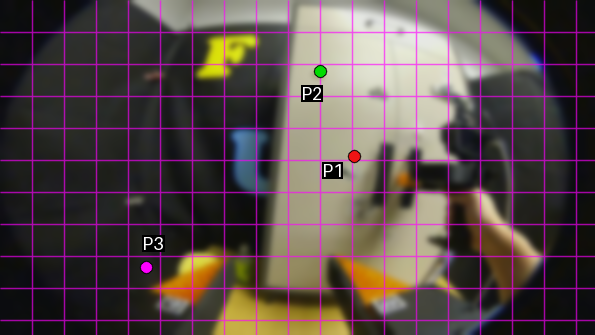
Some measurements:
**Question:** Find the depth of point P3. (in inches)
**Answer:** 25.2 in

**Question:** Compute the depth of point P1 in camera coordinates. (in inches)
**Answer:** 15.8 in

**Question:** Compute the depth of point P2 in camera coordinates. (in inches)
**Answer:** 15.2 in

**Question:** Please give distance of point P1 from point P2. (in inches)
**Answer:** 9.1 in

